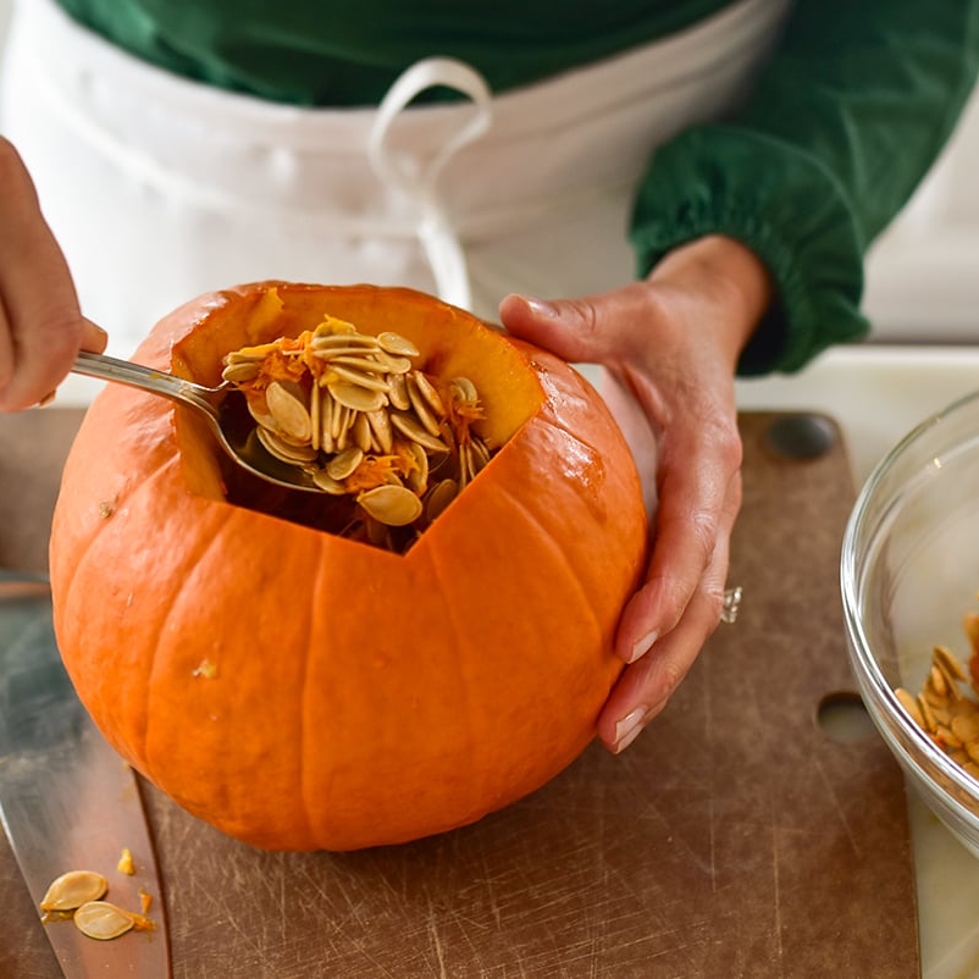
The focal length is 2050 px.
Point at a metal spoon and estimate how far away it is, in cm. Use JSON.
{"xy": [204, 403], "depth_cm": 73.4}
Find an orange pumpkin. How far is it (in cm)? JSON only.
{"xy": [331, 618], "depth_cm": 68.9}
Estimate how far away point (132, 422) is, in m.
0.726
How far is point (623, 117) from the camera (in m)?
0.985
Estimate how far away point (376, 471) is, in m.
0.731
